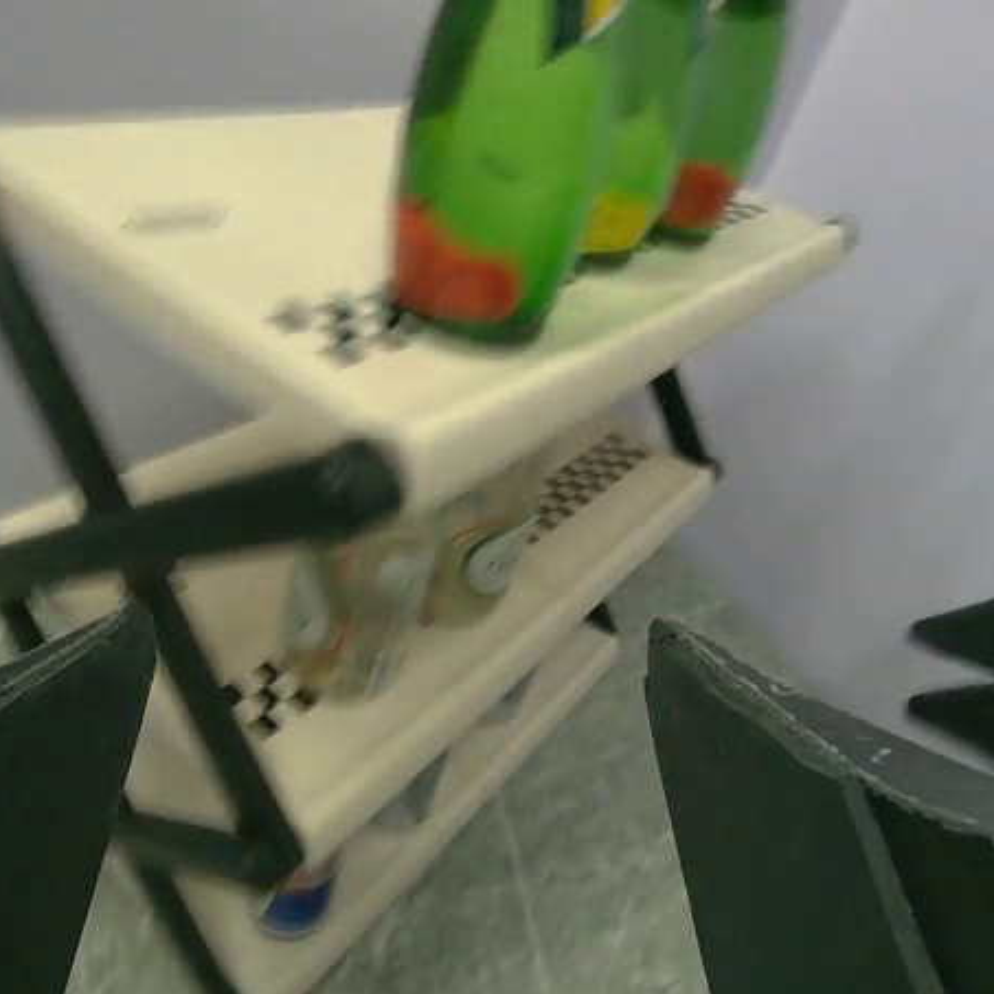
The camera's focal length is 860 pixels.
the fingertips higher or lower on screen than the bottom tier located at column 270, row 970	higher
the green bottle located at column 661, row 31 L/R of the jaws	right
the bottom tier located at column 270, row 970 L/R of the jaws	left
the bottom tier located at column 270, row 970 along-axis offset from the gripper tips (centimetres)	4.1
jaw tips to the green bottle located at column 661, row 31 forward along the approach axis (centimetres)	27.8
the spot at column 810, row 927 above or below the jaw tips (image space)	below
